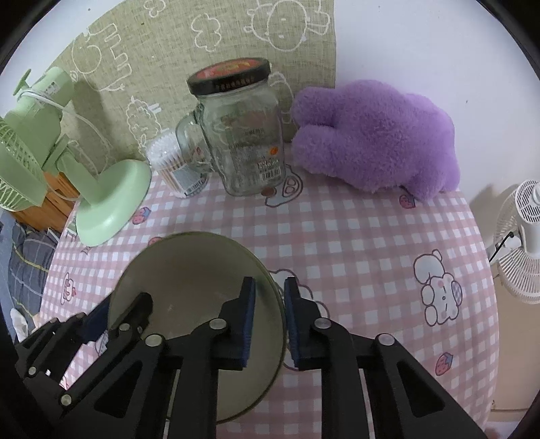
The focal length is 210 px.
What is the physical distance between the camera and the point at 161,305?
14.5 centimetres

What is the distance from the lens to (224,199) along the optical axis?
0.788ft

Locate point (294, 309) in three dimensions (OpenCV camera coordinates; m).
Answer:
(0.012, 0.036, 0.091)

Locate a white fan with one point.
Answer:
(522, 243)

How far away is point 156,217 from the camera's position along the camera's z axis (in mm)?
241

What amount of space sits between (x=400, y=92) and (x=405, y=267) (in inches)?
7.59

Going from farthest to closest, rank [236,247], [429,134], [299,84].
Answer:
[299,84]
[429,134]
[236,247]

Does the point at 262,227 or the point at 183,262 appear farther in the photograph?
the point at 262,227

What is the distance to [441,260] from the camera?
0.550ft

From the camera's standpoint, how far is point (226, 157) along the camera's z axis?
0.190 meters

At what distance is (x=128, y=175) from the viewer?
0.267 meters

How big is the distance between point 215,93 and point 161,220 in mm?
169

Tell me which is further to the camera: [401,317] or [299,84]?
[299,84]

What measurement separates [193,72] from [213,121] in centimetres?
12.3

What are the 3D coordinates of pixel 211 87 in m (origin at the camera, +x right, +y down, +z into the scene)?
(-0.043, -0.109, 0.126)

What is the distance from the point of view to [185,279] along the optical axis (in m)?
0.152

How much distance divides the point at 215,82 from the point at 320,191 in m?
0.160

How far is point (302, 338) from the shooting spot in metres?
0.073
